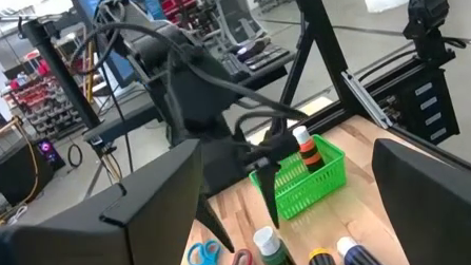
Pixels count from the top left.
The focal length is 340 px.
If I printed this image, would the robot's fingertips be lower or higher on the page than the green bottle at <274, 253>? Higher.
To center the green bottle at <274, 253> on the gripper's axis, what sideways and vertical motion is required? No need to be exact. Right 1 cm; down 26 cm.
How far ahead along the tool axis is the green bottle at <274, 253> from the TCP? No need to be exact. Roughly 22 cm.
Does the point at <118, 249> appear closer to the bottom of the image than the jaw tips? Yes.
